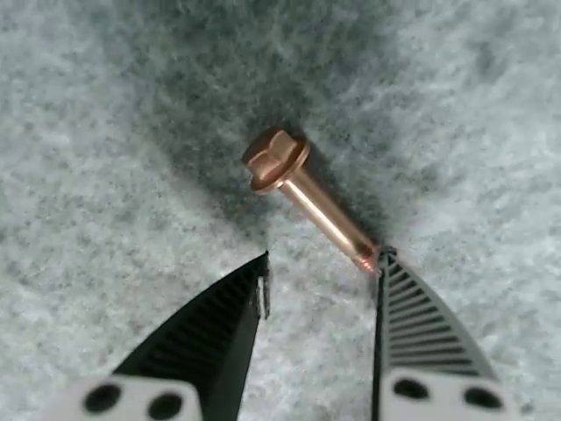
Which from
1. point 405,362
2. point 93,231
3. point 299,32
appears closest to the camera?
point 405,362

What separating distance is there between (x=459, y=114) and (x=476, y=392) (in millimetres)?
82

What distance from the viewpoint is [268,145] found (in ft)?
0.376

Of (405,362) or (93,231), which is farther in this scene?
(93,231)

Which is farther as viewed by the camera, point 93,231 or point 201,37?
point 93,231

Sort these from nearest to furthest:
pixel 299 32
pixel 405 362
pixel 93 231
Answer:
pixel 405 362, pixel 299 32, pixel 93 231

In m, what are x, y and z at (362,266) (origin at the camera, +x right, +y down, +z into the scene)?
(0.028, 0.019, 0.137)

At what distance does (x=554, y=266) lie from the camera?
142 mm

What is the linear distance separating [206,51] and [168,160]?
0.035 metres

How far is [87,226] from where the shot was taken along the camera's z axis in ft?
0.435

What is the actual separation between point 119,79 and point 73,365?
0.110 meters

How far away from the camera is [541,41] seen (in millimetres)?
114

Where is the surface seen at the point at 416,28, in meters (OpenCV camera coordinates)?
(0.039, -0.052, 0.113)

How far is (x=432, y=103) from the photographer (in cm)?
12.0

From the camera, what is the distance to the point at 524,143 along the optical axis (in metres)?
0.125

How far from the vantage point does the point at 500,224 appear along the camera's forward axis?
0.135 meters

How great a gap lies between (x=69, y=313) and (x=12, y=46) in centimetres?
9.0

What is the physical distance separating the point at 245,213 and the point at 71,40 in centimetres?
7.1

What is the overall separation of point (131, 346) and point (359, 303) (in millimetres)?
88

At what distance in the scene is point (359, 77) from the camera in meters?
0.117

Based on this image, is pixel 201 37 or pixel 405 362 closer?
pixel 405 362

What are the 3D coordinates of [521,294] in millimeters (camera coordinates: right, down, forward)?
(89, 30, 146)

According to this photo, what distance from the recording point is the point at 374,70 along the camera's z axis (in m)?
0.116
